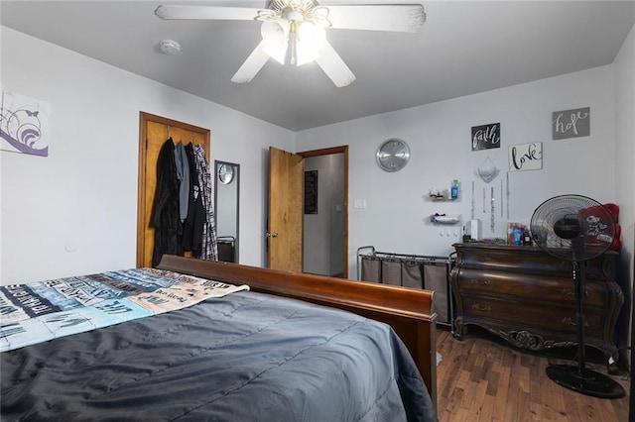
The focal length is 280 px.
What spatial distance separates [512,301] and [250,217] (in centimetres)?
287

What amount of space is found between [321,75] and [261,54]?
3.55ft

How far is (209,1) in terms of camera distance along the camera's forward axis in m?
1.74

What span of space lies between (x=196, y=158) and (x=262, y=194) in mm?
1063

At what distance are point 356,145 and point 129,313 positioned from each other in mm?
3202

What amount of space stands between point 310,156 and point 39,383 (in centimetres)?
385

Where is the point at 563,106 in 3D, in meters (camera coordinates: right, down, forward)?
(2.21, -0.94, 2.55)

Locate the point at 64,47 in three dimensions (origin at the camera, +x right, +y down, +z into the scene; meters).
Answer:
(-1.93, -1.26, 2.16)

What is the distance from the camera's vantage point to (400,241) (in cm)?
338

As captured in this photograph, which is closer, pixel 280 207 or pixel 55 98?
pixel 55 98

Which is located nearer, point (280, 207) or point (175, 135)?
point (175, 135)

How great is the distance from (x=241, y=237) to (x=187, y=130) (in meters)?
1.36

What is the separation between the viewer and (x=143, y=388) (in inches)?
24.4

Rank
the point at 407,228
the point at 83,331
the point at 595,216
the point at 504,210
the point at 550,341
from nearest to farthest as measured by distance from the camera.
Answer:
the point at 83,331, the point at 595,216, the point at 550,341, the point at 504,210, the point at 407,228

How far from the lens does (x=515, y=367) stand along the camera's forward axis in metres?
2.10

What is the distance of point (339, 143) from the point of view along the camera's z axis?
154 inches

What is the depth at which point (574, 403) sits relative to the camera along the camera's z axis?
170 cm

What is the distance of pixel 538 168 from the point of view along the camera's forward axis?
104 inches

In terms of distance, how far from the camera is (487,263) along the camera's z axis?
244 cm

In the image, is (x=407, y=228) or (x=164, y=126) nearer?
(x=164, y=126)

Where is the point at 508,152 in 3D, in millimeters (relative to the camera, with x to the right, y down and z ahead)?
(1878, -581, 2783)

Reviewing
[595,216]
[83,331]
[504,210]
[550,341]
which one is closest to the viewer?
[83,331]

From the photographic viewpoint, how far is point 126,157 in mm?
2533
